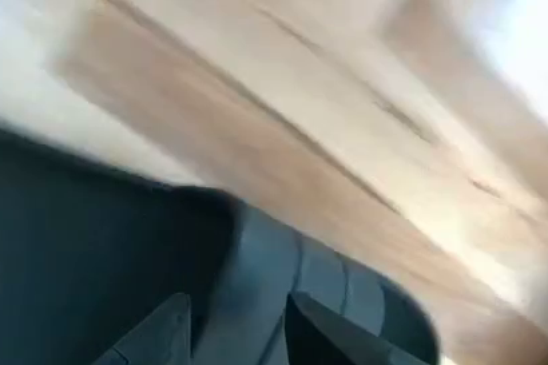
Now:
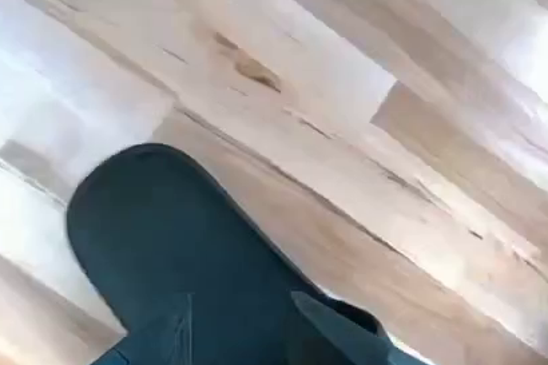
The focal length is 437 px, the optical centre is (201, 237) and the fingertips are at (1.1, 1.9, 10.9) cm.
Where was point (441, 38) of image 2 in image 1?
out of view
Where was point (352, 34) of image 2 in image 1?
out of view
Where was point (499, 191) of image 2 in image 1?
[505, 132]
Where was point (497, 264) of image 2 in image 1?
[494, 217]
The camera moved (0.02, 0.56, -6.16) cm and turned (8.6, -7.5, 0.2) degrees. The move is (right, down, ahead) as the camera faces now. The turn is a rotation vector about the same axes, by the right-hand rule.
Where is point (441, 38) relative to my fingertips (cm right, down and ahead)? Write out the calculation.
Same point in image 1: out of view, so can't triangulate
Estimated depth ≈ 26.3 cm
Right of the camera ≈ 14.6 cm
Down from the camera ≈ -12.2 cm
From the fingertips = (right, down, depth) - fingertips = (14.6, -12.2, 26.3) - (1.1, 1.9, 10.9) = (13.5, -14.1, 15.4) cm
Between the fingers? no
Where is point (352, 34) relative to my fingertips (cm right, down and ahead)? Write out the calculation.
Same point in image 1: out of view, so can't triangulate
Estimated depth ≈ 25.7 cm
Right of the camera ≈ 8.9 cm
Down from the camera ≈ -12.1 cm
From the fingertips = (right, down, depth) - fingertips = (8.9, -12.1, 25.7) - (1.1, 1.9, 10.9) = (7.8, -14.0, 14.8) cm
Between the fingers? no
